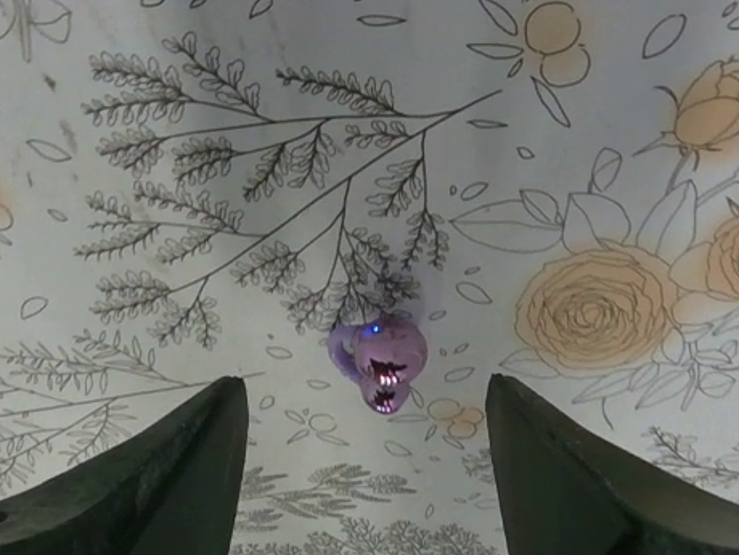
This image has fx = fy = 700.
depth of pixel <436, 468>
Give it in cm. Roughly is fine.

Relative to the camera, pixel <436, 468> sits at a depth of 21 centimetres.

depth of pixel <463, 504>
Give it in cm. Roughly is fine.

Relative to the camera, pixel <463, 504> sits at a depth of 22 centimetres.

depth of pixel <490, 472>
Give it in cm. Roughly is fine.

Relative to the camera, pixel <490, 472> sits at a depth of 21 centimetres.

